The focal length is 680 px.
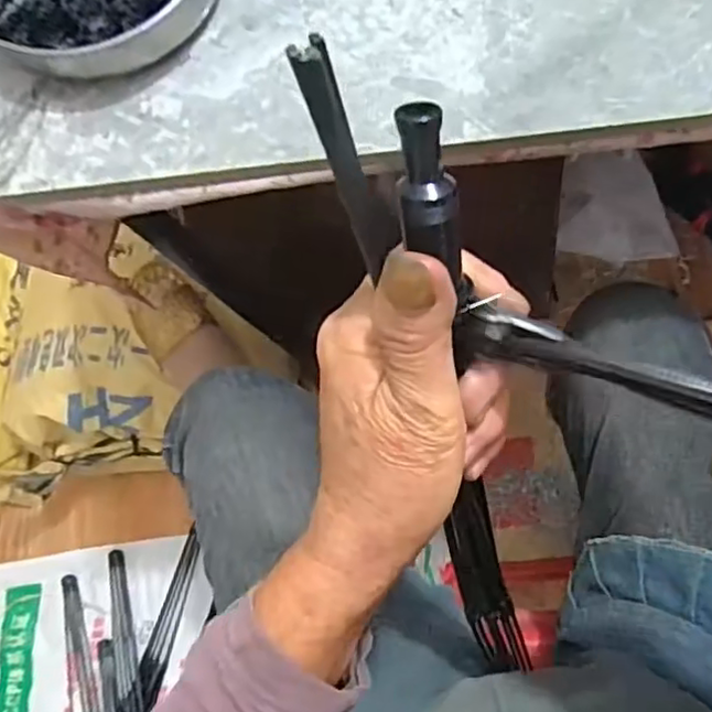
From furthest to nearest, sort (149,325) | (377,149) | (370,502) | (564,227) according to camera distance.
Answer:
1. (564,227)
2. (149,325)
3. (377,149)
4. (370,502)

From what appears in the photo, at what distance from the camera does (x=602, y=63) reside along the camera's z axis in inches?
13.86

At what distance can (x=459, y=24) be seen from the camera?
14.84 inches

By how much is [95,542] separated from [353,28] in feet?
3.539

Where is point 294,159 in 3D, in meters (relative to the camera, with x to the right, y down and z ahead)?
(-0.026, -0.099, 0.380)

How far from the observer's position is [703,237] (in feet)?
3.502

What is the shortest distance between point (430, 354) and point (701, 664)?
1.035 feet

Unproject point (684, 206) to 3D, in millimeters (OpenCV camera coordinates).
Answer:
(565, -255, 1109)

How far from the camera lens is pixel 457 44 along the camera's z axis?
374 millimetres

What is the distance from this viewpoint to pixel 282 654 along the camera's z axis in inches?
9.43

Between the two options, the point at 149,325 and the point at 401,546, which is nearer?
the point at 401,546

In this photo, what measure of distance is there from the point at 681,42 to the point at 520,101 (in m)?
0.089

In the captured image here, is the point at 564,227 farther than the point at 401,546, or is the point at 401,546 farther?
the point at 564,227

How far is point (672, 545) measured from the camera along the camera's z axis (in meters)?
0.415

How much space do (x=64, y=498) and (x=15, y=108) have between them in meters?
0.939

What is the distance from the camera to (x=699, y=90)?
33.4 centimetres

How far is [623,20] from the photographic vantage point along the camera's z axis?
0.356m

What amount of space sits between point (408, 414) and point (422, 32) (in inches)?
9.79

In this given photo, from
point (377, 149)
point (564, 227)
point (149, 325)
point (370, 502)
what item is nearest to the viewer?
point (370, 502)

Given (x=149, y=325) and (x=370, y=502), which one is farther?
(x=149, y=325)

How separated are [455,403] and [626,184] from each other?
947 millimetres

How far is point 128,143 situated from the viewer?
40.6 centimetres

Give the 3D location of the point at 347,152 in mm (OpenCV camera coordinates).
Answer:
(0, -54, 196)
